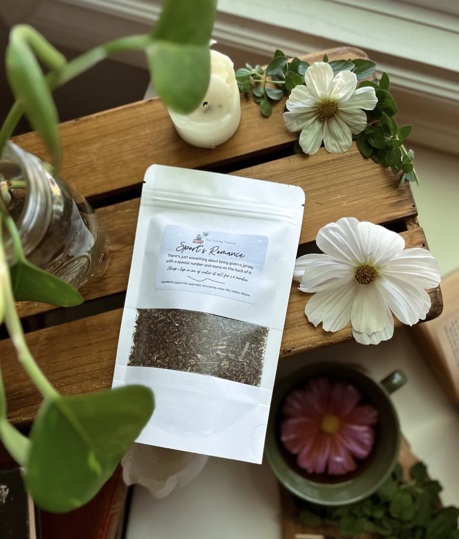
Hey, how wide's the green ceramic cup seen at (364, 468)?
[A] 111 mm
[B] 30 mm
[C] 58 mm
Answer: A
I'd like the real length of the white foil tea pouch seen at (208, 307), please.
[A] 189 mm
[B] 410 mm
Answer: A
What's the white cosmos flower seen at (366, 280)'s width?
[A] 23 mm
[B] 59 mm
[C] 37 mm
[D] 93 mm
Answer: D
